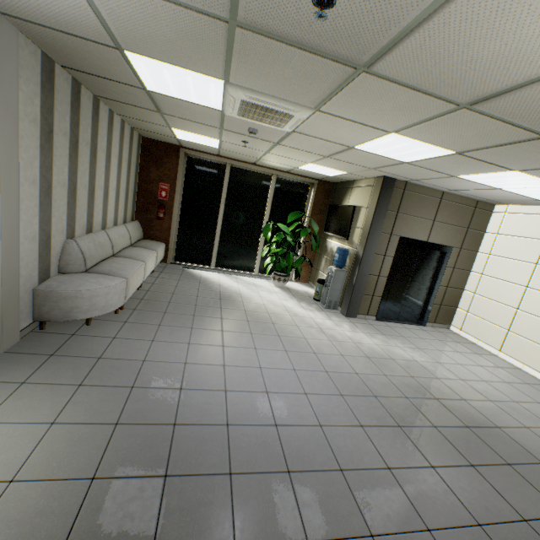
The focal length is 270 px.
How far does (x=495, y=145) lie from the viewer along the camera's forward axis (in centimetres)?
300

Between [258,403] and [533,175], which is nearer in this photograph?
[258,403]

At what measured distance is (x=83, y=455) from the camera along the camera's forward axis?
2.11 meters

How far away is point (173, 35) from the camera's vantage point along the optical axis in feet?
7.04

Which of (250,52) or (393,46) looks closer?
(393,46)

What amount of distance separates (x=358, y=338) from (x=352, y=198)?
3.65 m

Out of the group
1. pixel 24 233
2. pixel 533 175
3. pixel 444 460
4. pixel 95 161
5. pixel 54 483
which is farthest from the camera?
pixel 95 161

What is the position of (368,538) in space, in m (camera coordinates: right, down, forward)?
(0.70, 1.93, 1.93)

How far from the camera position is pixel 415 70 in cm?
196

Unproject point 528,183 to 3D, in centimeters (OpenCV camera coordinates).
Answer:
(402, -134, 420)

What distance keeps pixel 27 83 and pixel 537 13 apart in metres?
4.19

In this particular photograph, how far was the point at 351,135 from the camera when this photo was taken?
364cm

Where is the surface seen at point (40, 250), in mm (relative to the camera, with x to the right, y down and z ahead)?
(-2949, -254, 3463)

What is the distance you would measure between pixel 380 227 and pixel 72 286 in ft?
19.0

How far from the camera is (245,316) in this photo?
532 centimetres

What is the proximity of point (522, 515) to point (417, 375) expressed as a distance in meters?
2.12

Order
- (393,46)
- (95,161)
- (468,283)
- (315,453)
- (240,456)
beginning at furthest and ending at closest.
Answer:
(468,283) > (95,161) > (315,453) > (240,456) > (393,46)

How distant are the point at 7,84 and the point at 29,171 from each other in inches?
33.7

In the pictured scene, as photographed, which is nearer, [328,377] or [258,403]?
[258,403]

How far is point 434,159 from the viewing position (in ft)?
12.9

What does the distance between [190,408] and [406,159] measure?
4595 mm

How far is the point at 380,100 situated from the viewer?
2520 mm

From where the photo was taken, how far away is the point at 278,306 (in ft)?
20.5
